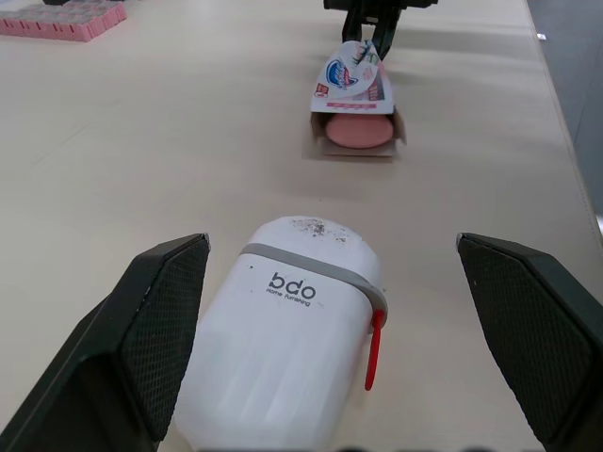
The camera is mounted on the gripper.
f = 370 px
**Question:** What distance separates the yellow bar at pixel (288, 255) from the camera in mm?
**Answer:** The camera can't see the yellow bar from here.

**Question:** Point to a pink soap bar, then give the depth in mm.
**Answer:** (358, 130), 267 millimetres

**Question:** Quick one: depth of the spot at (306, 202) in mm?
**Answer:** Its depth is about 237 millimetres.

